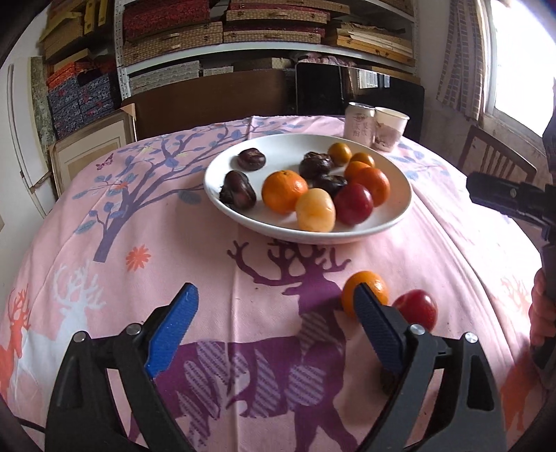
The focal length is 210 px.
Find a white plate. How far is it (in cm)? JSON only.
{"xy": [284, 151], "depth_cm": 33.4}
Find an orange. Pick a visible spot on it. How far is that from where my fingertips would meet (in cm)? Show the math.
Where the fingertips would meet: at (274, 284), depth ≈ 13.1 cm
Orange: at (282, 187), depth ≈ 19.7 cm
Ahead = object depth - fingertip depth = 19.7 - 13.1 = 6.6 cm
Right of the fingertips ≈ 0.7 cm
Down from the fingertips ≈ -7.3 cm
Total distance = √(ahead² + right² + down²) = √(6.6² + 0.7² + (-7.3)²) = 9.9 cm
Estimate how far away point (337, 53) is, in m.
0.901
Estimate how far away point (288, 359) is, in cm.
12.4
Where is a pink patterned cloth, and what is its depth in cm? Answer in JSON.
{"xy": [271, 363], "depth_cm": 12.3}
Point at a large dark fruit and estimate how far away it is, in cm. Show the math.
Position in the image: (252, 159)
Opposite edges: (237, 163), (264, 156)
Size in the image = √((264 - 237)² + (163 - 156)²) = 28 px
Real size ≈ 4.0 cm
Distance from the camera = focal length · real size / size in the image = 210 · 4.0 / 28 = 30.0 cm
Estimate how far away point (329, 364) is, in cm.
12.0
